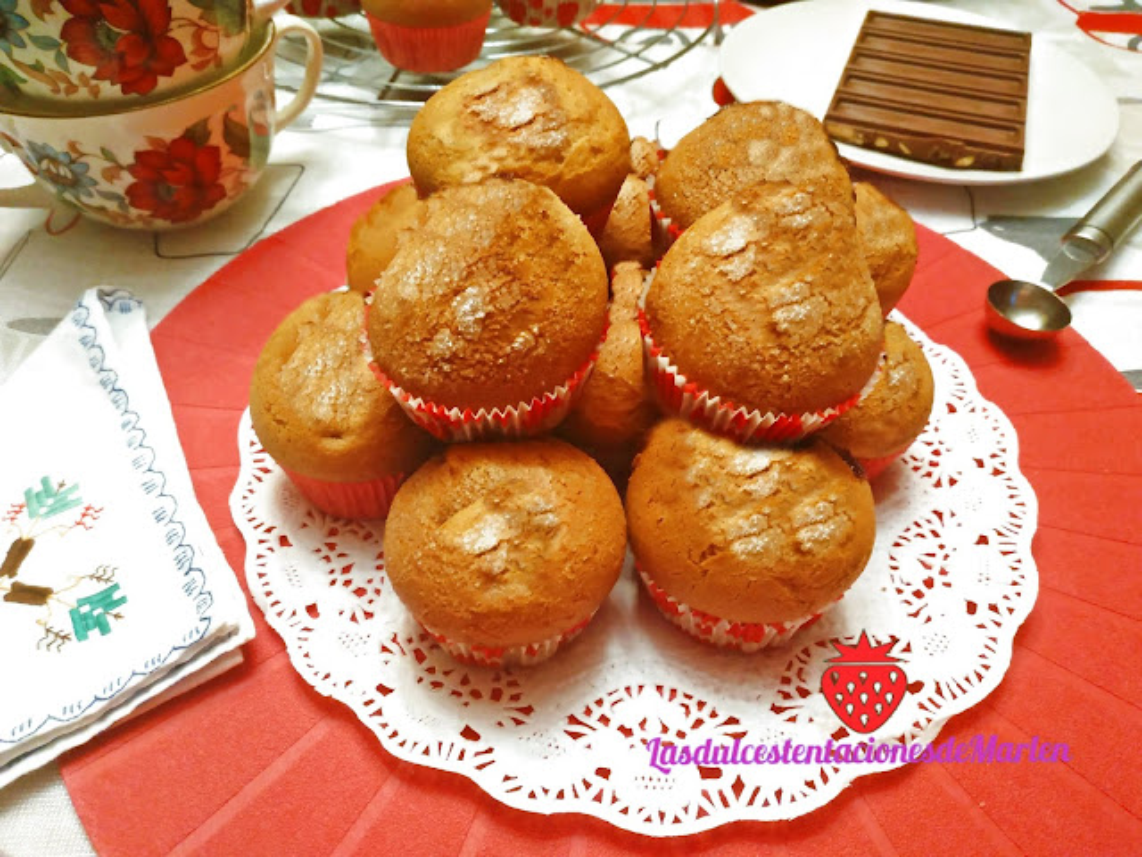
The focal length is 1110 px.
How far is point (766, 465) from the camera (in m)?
0.33
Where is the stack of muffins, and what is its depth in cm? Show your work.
Pixel: (609, 363)
Endpoints: (250, 395), (919, 352)
Apparent size = √((919 − 250)² + (395 − 352)²) = 670 px
Actual size ≈ 20.0 cm
Distance = focal length × actual size / apparent size = 1110 × 20.0 / 670 = 33.1 cm
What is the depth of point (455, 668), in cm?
33.9
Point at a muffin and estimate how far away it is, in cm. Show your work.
Pixel: (764, 316)
Endpoints: (719, 431), (812, 191)
Apparent size = √((812 − 719)² + (431 − 191)²) = 257 px
Actual size ≈ 7.5 cm
Distance = focal length × actual size / apparent size = 1110 × 7.5 / 257 = 32.4 cm
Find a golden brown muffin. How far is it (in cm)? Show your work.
Pixel: (748, 524)
Endpoints: (627, 497), (871, 552)
Apparent size = √((871 − 627)² + (552 − 497)²) = 250 px
Actual size ≈ 7.3 cm
Distance = focal length × actual size / apparent size = 1110 × 7.3 / 250 = 32.4 cm
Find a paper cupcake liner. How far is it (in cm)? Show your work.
Pixel: (484, 416)
Endpoints: (377, 379), (568, 411)
Apparent size = √((568 − 377)² + (411 − 379)²) = 194 px
Actual size ≈ 5.8 cm
Distance = focal length × actual size / apparent size = 1110 × 5.8 / 194 = 33.2 cm
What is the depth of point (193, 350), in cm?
42.8
